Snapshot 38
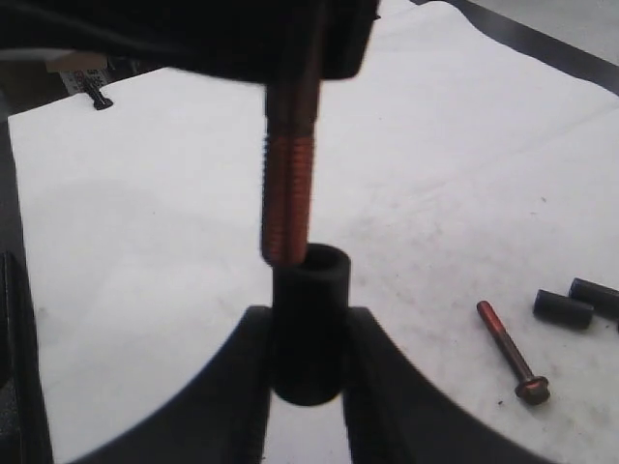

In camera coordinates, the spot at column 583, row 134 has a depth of 18.7in.
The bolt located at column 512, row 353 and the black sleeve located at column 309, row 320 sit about 9.9in from each other.
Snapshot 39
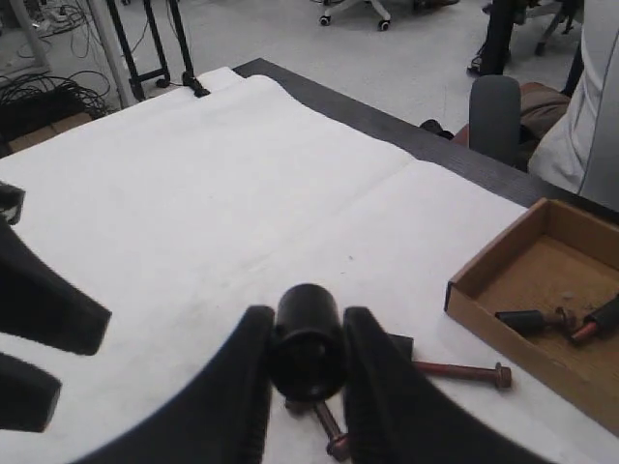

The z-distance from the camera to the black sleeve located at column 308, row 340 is 4.2in.
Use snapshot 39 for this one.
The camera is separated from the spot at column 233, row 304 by 17.2in.
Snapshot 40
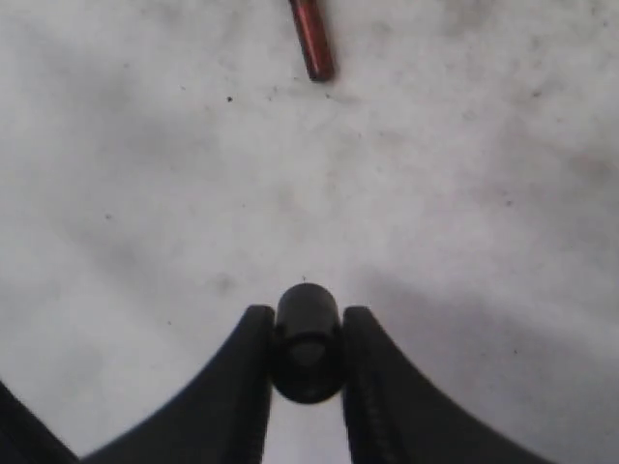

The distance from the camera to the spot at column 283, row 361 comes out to 4.2in.
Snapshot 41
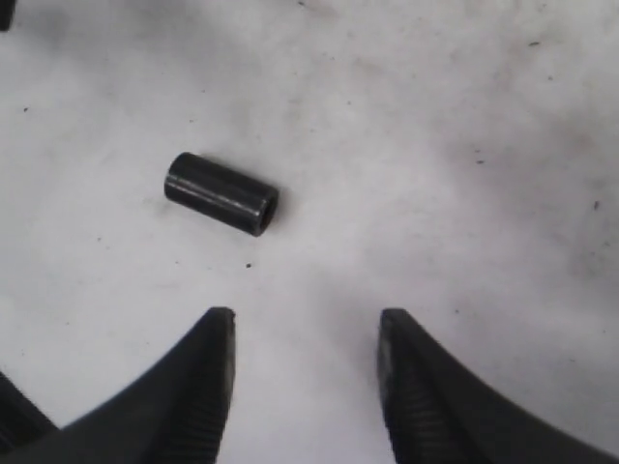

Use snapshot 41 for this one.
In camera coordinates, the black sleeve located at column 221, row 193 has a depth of 5.9in.
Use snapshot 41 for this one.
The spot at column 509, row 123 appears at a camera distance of 5.5in.
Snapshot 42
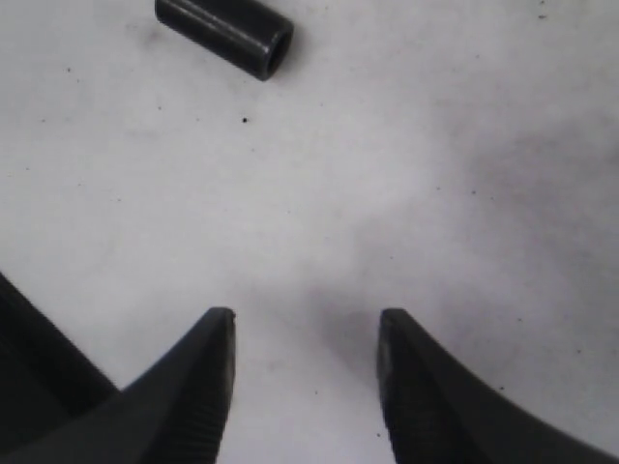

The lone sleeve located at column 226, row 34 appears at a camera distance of 4.9in.
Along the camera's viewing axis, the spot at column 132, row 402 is 2.9in out.
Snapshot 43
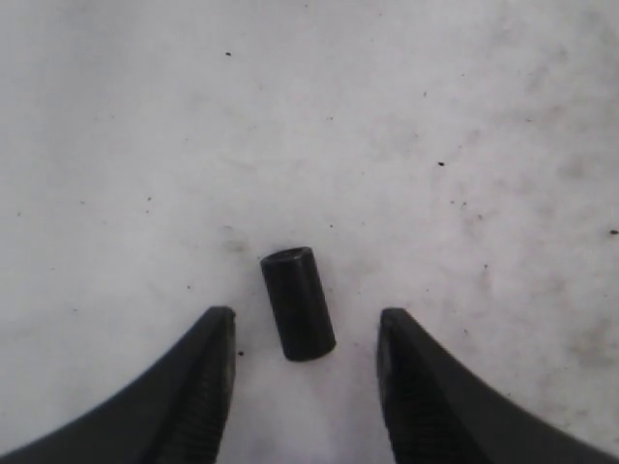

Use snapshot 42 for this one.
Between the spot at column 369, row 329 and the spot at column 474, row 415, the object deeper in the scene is the spot at column 369, row 329.
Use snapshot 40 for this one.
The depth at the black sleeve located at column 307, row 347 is 4.2in.
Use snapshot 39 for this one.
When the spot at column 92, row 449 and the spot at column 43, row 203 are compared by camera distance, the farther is the spot at column 43, row 203.
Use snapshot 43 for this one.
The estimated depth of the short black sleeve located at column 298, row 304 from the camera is 6.0in.
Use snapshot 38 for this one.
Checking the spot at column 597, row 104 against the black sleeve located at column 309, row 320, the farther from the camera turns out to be the spot at column 597, row 104.
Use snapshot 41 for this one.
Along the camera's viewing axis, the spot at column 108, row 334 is 7.6in out.
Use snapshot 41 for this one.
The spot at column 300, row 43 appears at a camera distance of 5.8in.
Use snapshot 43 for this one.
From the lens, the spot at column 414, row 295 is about 6.7in away.
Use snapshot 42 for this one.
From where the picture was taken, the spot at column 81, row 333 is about 7.7in away.
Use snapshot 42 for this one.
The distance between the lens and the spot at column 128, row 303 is 7.3in.
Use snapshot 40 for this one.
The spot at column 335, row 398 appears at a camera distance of 7.0in.
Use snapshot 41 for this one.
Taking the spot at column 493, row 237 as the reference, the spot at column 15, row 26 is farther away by 0.9in.
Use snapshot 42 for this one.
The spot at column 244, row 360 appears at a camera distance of 7.2in.
